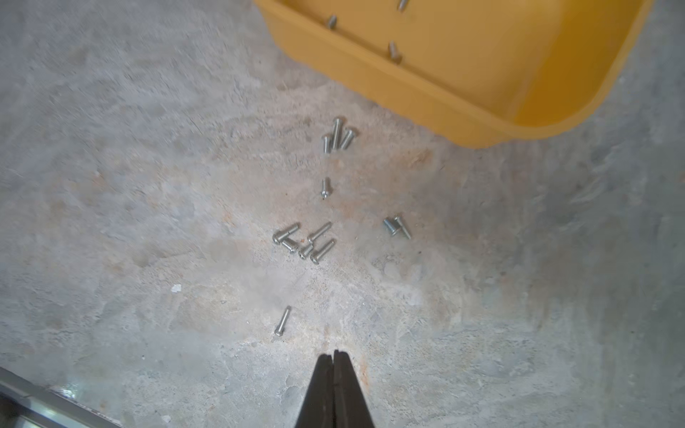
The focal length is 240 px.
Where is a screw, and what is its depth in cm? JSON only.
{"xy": [317, 254], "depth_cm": 20.4}
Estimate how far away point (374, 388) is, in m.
0.21
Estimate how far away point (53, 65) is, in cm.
21.1
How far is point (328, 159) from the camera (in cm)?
20.8
